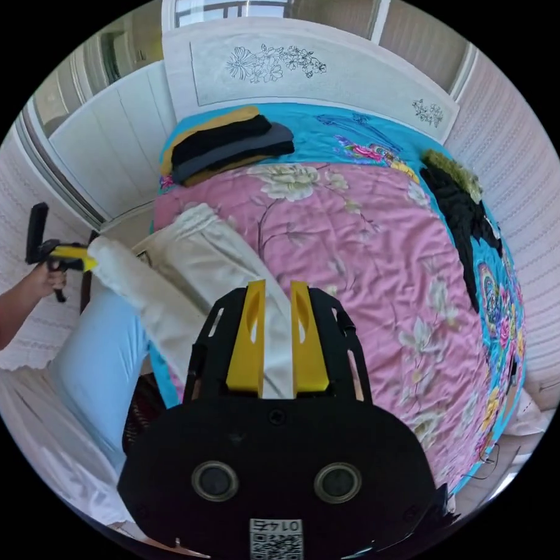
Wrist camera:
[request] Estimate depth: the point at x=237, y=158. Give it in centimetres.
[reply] The point at x=237, y=158 lies at roughly 39.1 cm from the camera.
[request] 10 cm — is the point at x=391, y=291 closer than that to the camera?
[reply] No
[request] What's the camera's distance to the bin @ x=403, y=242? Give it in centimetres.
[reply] I'd need a view that shows the bin, and this one doesn't.
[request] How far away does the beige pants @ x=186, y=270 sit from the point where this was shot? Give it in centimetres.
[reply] The beige pants @ x=186, y=270 sits 26.8 cm from the camera.
